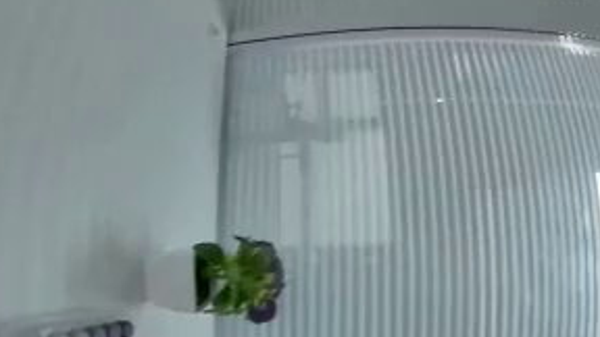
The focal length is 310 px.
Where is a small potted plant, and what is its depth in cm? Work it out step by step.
Location: (240, 281)
Edges: (210, 313), (221, 248)
Size in the image = √((221 − 210)² + (313 − 248)²) = 66 px
Real size ≈ 7.1 cm
Depth = focal length × real size ÷ size in the image = 310 × 7.1 ÷ 66 = 33.3 cm
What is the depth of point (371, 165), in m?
0.545
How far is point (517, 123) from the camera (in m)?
0.496
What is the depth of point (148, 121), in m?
0.374
